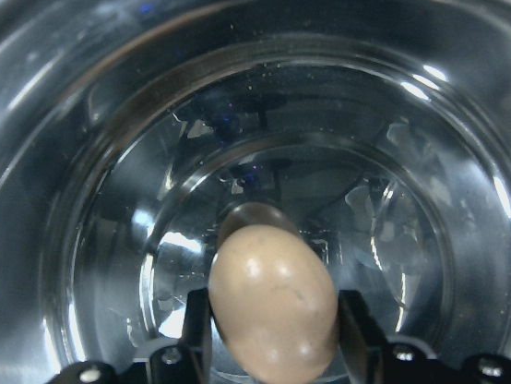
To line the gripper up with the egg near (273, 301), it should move 0.2 cm left and 1.7 cm up.
